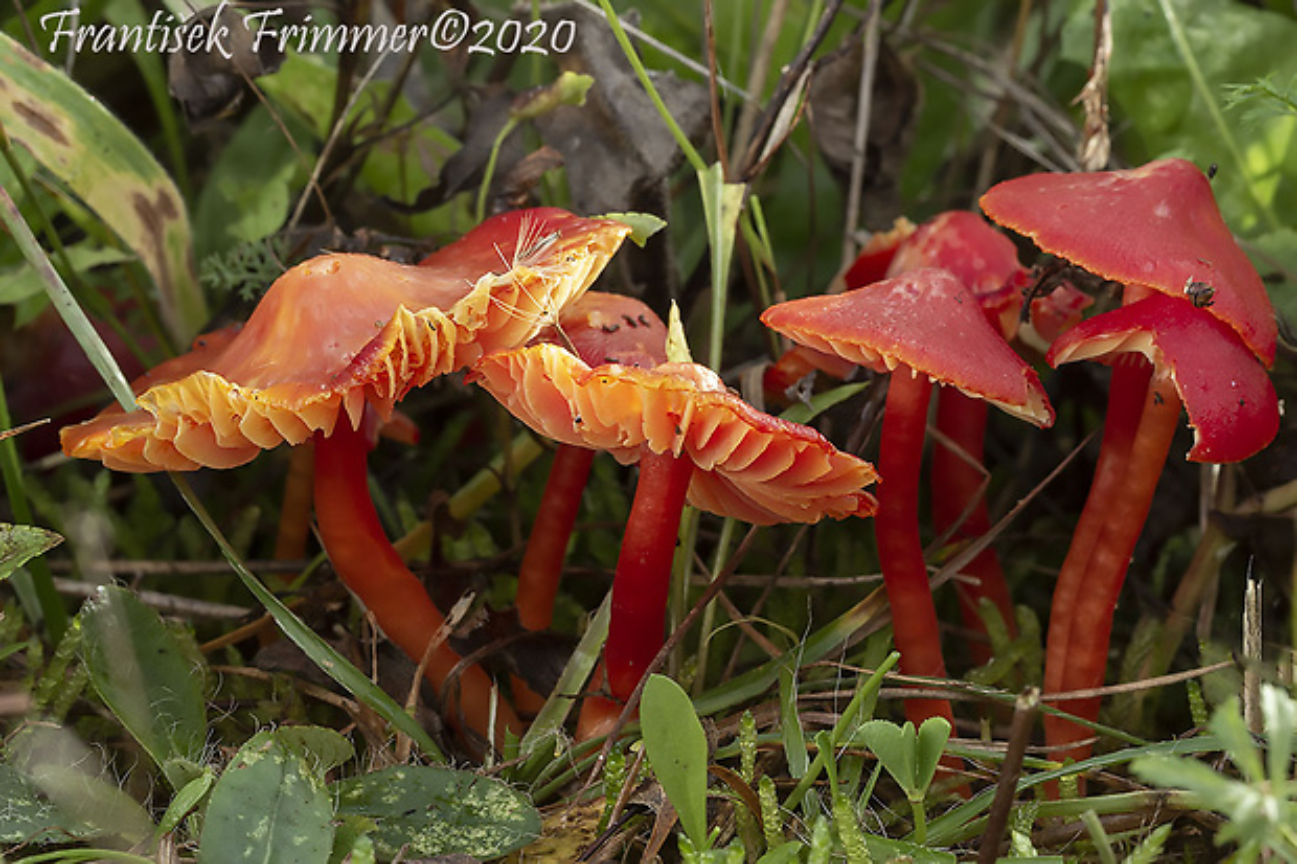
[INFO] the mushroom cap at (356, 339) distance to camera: 12.3 centimeters
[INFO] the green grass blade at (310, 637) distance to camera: 12.5 centimeters
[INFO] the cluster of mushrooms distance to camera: 11.9 centimeters
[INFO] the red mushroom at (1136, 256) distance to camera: 12.1 centimeters
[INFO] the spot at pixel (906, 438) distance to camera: 13.1 centimeters
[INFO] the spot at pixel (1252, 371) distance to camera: 12.2 centimeters
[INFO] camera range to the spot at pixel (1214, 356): 12.1 centimeters
